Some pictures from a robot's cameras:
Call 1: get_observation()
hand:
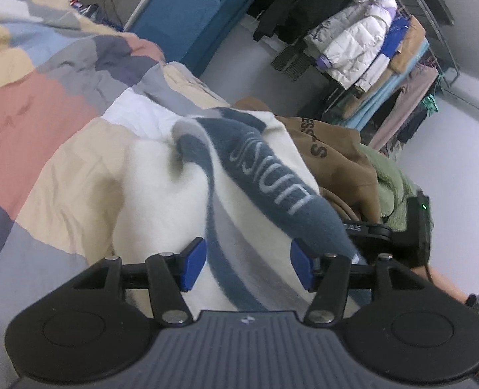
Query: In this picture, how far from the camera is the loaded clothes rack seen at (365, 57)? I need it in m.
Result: 1.23
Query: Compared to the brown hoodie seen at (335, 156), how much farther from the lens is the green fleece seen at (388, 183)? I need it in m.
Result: 0.17
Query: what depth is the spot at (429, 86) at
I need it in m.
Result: 1.39
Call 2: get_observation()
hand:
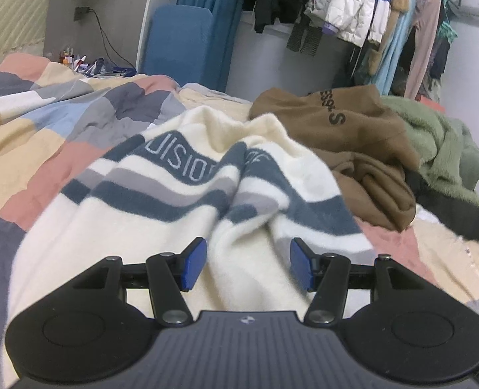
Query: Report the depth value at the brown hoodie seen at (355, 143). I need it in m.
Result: 0.54
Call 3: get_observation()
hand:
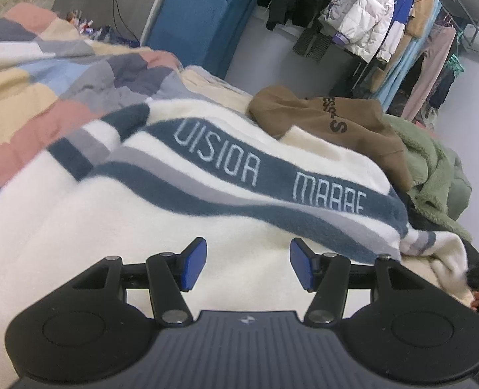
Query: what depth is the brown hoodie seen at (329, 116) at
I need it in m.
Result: 0.57
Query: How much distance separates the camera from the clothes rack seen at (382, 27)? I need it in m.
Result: 1.06
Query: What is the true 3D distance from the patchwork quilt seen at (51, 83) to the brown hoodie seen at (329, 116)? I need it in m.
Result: 0.66
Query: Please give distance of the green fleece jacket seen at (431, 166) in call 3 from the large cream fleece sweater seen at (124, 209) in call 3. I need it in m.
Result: 0.84
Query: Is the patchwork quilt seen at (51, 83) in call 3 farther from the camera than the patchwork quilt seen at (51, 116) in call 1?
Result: Yes.
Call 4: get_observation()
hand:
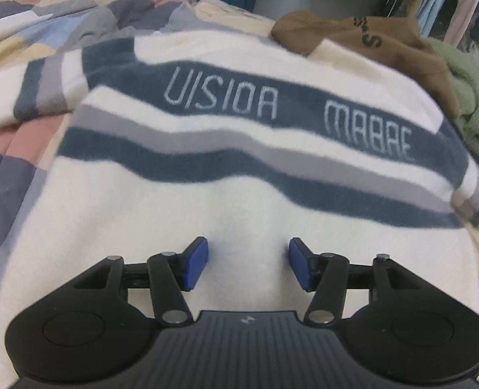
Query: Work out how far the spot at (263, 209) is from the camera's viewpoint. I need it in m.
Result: 0.18
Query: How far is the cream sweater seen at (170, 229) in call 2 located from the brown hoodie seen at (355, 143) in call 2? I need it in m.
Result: 0.47
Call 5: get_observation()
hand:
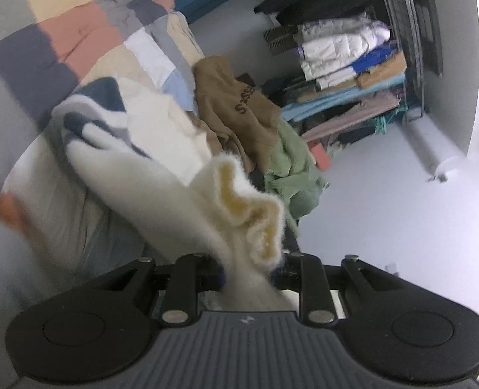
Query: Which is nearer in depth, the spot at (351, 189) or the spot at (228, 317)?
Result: spot at (228, 317)
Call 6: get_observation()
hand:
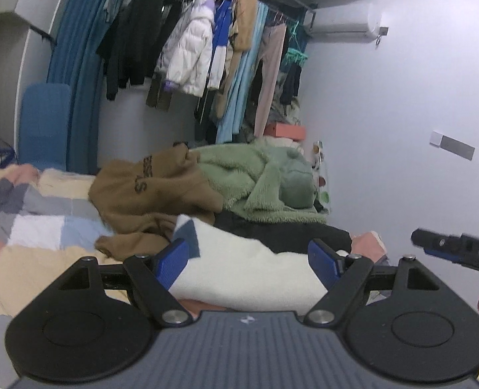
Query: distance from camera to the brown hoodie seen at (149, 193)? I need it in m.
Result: 0.72
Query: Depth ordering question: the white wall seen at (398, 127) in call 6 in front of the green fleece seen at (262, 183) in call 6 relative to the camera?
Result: No.
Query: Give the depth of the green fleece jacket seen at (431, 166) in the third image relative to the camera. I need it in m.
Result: 0.63
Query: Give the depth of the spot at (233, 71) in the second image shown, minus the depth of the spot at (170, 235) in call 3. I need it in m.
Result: 2.18
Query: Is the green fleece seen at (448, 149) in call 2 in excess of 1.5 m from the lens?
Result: No.
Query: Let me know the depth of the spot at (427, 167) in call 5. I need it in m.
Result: 2.06
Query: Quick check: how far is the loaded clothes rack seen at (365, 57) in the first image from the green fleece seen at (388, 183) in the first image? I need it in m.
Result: 1.00
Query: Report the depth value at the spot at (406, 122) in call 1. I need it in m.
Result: 1.69
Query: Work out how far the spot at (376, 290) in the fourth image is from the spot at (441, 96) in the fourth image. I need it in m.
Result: 0.53
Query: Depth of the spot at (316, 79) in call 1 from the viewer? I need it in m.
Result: 2.17
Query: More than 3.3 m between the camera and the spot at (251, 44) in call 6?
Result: No.
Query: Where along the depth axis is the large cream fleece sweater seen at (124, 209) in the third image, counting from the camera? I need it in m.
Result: 0.23
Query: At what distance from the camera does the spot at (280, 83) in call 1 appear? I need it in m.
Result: 2.34
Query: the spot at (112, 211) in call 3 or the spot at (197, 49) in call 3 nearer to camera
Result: spot at (112, 211) in call 3
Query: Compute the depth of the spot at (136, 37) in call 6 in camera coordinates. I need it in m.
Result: 1.26
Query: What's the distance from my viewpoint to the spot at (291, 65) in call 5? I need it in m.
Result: 2.45
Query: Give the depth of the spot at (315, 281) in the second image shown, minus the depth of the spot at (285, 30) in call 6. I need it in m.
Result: -1.58
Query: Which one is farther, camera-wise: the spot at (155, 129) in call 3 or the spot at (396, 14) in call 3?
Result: spot at (396, 14) in call 3
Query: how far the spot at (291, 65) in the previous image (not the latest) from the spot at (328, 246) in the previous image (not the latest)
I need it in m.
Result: 1.94
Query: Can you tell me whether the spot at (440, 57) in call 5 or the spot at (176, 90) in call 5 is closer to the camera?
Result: spot at (176, 90) in call 5
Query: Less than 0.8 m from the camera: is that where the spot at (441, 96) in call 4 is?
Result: Yes.
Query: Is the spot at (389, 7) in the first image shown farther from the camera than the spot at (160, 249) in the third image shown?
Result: Yes.
